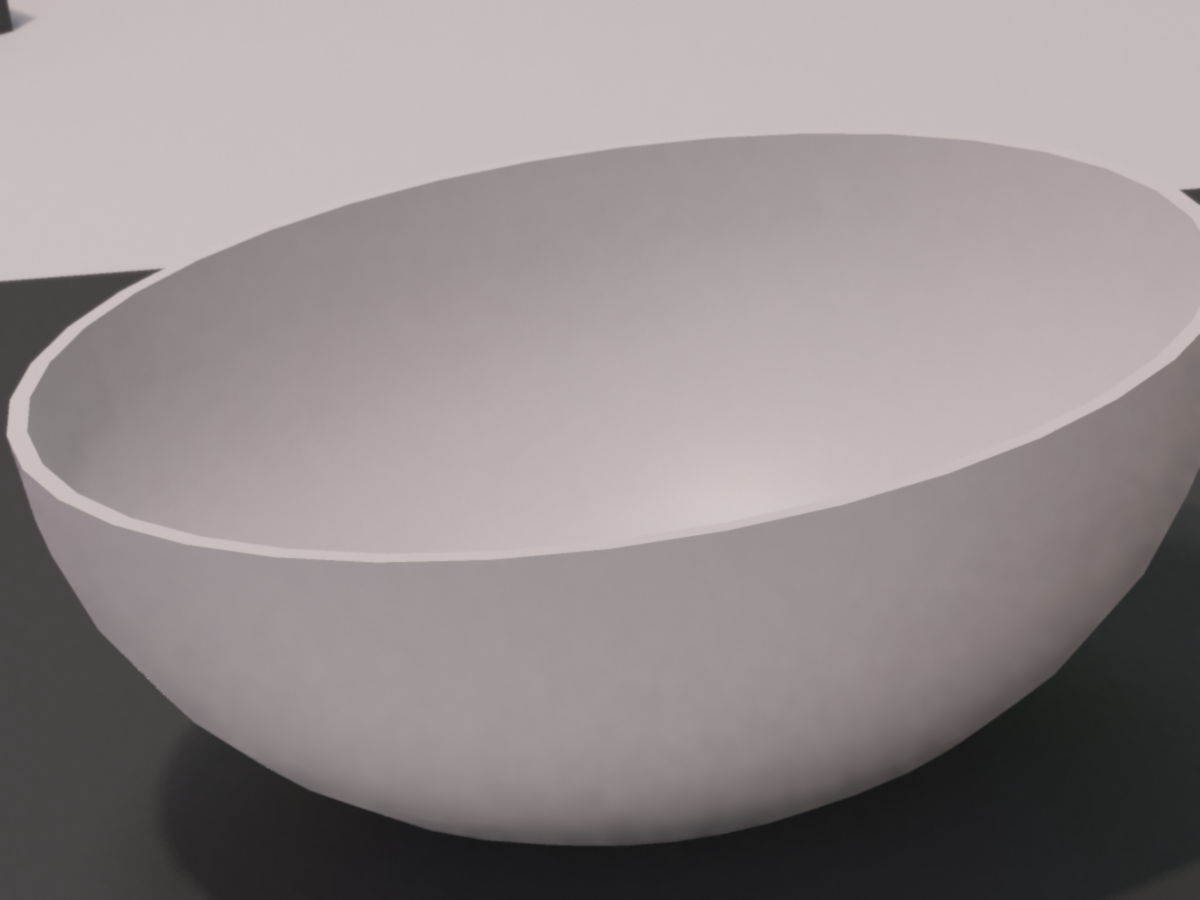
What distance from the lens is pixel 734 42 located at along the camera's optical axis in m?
1.178

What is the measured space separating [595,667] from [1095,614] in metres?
0.084

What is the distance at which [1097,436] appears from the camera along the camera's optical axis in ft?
2.431

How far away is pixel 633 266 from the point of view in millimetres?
888

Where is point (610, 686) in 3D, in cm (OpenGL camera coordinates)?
(0.1, -3.2, -72.8)

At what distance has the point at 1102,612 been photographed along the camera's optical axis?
2.531ft

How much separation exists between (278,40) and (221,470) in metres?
0.388

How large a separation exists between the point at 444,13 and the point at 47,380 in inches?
16.83

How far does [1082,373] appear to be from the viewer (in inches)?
33.25

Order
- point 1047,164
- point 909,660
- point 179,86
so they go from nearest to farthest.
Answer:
point 909,660, point 1047,164, point 179,86

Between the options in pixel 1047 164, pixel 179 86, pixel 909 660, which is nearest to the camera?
pixel 909 660

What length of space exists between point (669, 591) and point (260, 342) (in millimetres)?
166

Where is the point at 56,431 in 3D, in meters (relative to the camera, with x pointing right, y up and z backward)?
(-0.083, 0.003, -0.817)

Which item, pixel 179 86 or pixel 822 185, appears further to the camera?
pixel 179 86

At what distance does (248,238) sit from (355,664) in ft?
0.487

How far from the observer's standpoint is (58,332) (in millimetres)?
1051

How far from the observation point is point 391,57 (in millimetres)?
1204

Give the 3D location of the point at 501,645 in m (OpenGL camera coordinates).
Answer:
(-0.013, -0.026, -0.724)

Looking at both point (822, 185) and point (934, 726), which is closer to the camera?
point (934, 726)

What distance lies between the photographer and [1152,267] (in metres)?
0.830

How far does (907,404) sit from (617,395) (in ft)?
0.162

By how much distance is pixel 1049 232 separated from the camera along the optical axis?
854 millimetres
